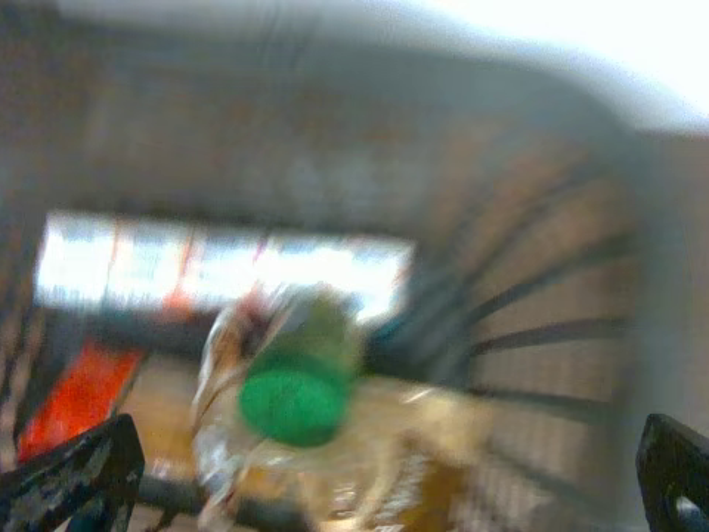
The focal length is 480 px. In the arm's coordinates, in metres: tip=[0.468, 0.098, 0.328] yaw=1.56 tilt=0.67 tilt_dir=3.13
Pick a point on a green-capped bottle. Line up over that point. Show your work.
Green-capped bottle: pixel (293, 398)
Going straight down, the gripper lands at: (394, 397)
Offset right in the picture ≈ -0.061 m
Offset up in the picture ≈ 0.001 m
Picture right, in the arm's axes = (cos(yaw), sin(yaw)) = (cos(1.56), sin(1.56)) = (0.011, 1.000)
Picture up, in the arm's axes = (-sin(yaw), cos(yaw)) = (-1.000, 0.011)
Move = offset right × picture right + offset up × picture up = -0.061 × (0.011, 1.000) + 0.001 × (-1.000, 0.011) = (-0.002, -0.061) m
New position = tip + move = (0.468, 0.098) + (-0.002, -0.061) = (0.466, 0.037) m
Distance to move = √((-0.002)² + (-0.061)²) = 0.061 m
Lined up before moving (within 0.02 m)? 0.061 ≥ 0.02, so no
